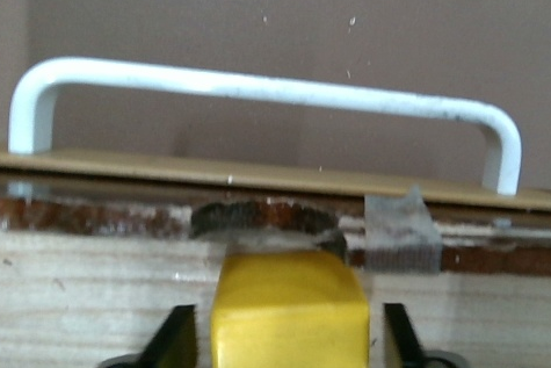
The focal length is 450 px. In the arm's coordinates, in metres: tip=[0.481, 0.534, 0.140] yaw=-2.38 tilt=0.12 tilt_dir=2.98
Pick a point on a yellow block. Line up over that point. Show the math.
Yellow block: pixel (289, 314)
Where the gripper would land: (290, 322)
Error right in the image ~ -0.001 m
Error up in the image ~ 0.023 m
Image right, in the arm's axes = (cos(yaw), sin(yaw)) = (cos(-2.38), sin(-2.38)) = (-0.724, -0.690)
Image up, in the arm's axes = (-sin(yaw), cos(yaw)) = (0.690, -0.724)
Move = error right * image right + error up * image up = -0.001 * (-0.724, -0.690) + 0.023 * (0.690, -0.724) = (0.017, -0.016) m
Target = tip + move = (0.481, 0.534) + (0.017, -0.016) = (0.498, 0.518) m
Length of the move = sqrt(0.017**2 + (-0.016)**2) = 0.023 m
Lined up before the move (within 0.02 m)? 0.023 >= 0.02, so no
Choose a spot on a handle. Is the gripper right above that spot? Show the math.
Handle: pixel (40, 87)
Where the gripper would land: (290, 322)
Error right in the image ~ -0.074 m
Error up in the image ~ 0.086 m
Image right, in the arm's axes = (cos(yaw), sin(yaw)) = (cos(-2.38), sin(-2.38)) = (-0.724, -0.690)
Image up, in the arm's axes = (-sin(yaw), cos(yaw)) = (0.690, -0.724)
Move = error right * image right + error up * image up = -0.074 * (-0.724, -0.690) + 0.086 * (0.690, -0.724) = (0.113, -0.011) m
Target = tip + move = (0.481, 0.534) + (0.113, -0.011) = (0.594, 0.523) m
Length of the move = sqrt(0.113**2 + (-0.011)**2) = 0.114 m
Lined up (within 0.02 m)? 0.114 >= 0.02, so no
